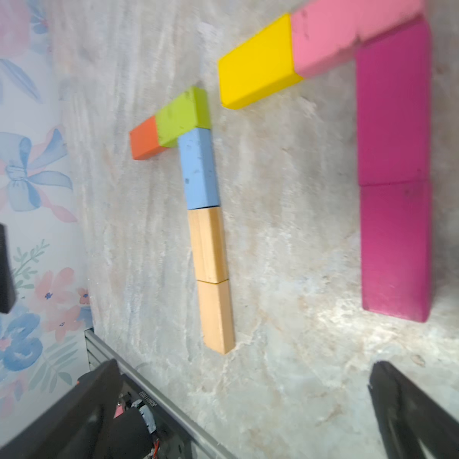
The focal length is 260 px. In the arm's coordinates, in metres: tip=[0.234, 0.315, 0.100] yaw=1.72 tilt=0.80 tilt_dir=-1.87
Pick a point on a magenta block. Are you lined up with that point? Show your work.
Magenta block: pixel (394, 59)
Spot straight below the gripper: (346, 304)
Offset right in the image ≈ 0.022 m
Offset up in the image ≈ 0.117 m
Image right, in the arm's axes = (cos(yaw), sin(yaw)) = (cos(1.72), sin(1.72)) = (-0.149, 0.989)
Image up, in the arm's axes = (-sin(yaw), cos(yaw)) = (-0.989, -0.149)
Move = offset right × image right + offset up × image up = 0.022 × (-0.149, 0.989) + 0.117 × (-0.989, -0.149) = (-0.119, 0.004) m
Target = tip + move = (0.234, 0.315) + (-0.119, 0.004) = (0.115, 0.319) m
Distance to move = √((-0.119)² + 0.004²) = 0.119 m
Lined up (within 0.02 m)? 0.119 ≥ 0.02, so no
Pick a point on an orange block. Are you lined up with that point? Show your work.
Orange block: pixel (145, 139)
Spot straight below the gripper: (346, 304)
Offset right in the image ≈ -0.209 m
Offset up in the image ≈ 0.111 m
Image right, in the arm's axes = (cos(yaw), sin(yaw)) = (cos(1.72), sin(1.72)) = (-0.149, 0.989)
Image up, in the arm's axes = (-sin(yaw), cos(yaw)) = (-0.989, -0.149)
Move = offset right × image right + offset up × image up = -0.209 × (-0.149, 0.989) + 0.111 × (-0.989, -0.149) = (-0.079, -0.223) m
Target = tip + move = (0.234, 0.315) + (-0.079, -0.223) = (0.155, 0.092) m
Distance to move = √((-0.079)² + (-0.223)²) = 0.237 m
Lined up (within 0.02 m)? 0.237 ≥ 0.02, so no
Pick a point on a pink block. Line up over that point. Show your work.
Pink block: pixel (394, 206)
Spot straight below the gripper: (346, 304)
Offset right in the image ≈ 0.026 m
Offset up in the image ≈ 0.057 m
Image right, in the arm's axes = (cos(yaw), sin(yaw)) = (cos(1.72), sin(1.72)) = (-0.149, 0.989)
Image up, in the arm's axes = (-sin(yaw), cos(yaw)) = (-0.989, -0.149)
Move = offset right × image right + offset up × image up = 0.026 × (-0.149, 0.989) + 0.057 × (-0.989, -0.149) = (-0.060, 0.017) m
Target = tip + move = (0.234, 0.315) + (-0.060, 0.017) = (0.174, 0.332) m
Distance to move = √((-0.060)² + 0.017²) = 0.062 m
Lined up before moving (within 0.02 m)? 0.062 ≥ 0.02, so no
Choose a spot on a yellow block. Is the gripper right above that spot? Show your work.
Yellow block: pixel (257, 67)
Spot straight below the gripper: (346, 304)
Offset right in the image ≈ -0.058 m
Offset up in the image ≈ 0.135 m
Image right, in the arm's axes = (cos(yaw), sin(yaw)) = (cos(1.72), sin(1.72)) = (-0.149, 0.989)
Image up, in the arm's axes = (-sin(yaw), cos(yaw)) = (-0.989, -0.149)
Move = offset right × image right + offset up × image up = -0.058 × (-0.149, 0.989) + 0.135 × (-0.989, -0.149) = (-0.125, -0.077) m
Target = tip + move = (0.234, 0.315) + (-0.125, -0.077) = (0.109, 0.238) m
Distance to move = √((-0.125)² + (-0.077)²) = 0.147 m
Lined up (within 0.02 m)? 0.147 ≥ 0.02, so no
